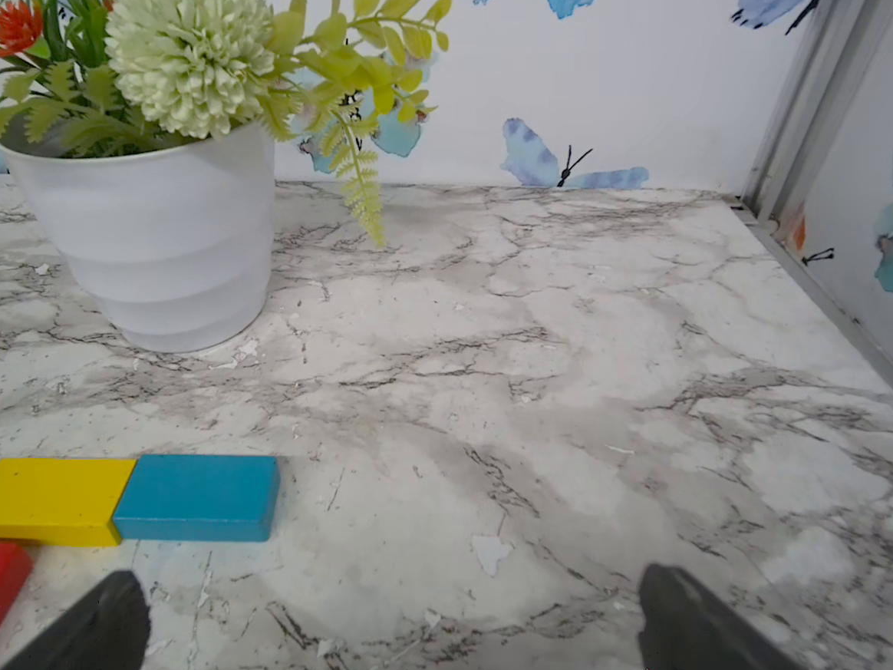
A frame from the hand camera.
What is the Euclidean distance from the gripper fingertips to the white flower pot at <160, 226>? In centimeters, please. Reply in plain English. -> The distance separating the white flower pot at <160, 226> from the fingertips is 18.8 cm.
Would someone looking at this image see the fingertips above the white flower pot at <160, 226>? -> No.
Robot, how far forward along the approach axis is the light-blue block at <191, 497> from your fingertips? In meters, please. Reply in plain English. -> Along where the gripper points, the separation between its tips and the light-blue block at <191, 497> is 0.091 m.
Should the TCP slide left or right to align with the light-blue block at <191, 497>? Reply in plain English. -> The light-blue block at <191, 497> is positioned to the gripper's left.
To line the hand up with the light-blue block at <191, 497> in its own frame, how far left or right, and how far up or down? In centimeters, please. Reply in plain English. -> The in-plane displacement from the gripper axis to the light-blue block at <191, 497> amounts to 7.8 cm left and 6.9 cm down.
